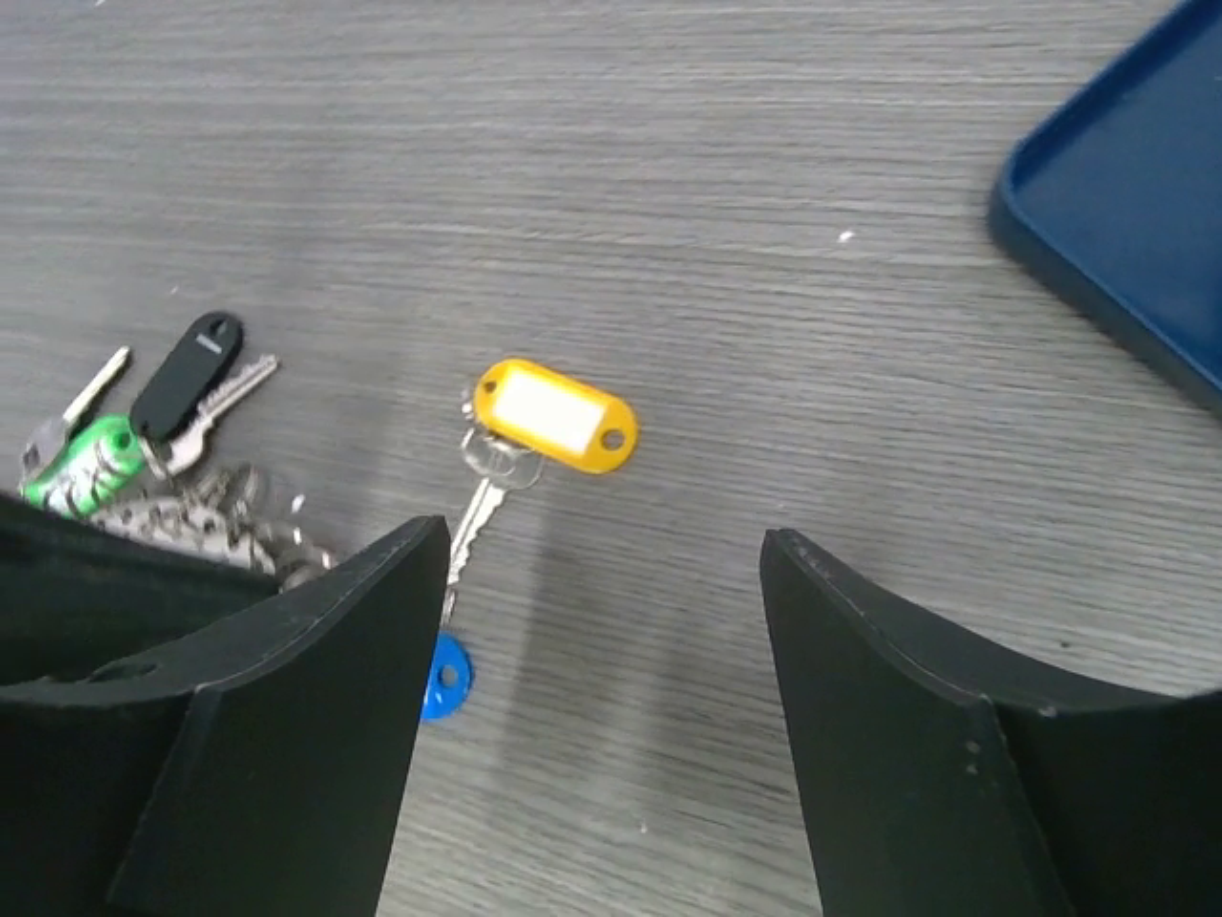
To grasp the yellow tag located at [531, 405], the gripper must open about 22 mm.
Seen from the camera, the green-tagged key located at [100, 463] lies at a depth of 229 mm.
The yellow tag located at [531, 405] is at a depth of 203 mm.
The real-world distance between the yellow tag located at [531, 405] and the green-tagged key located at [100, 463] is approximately 140 mm.
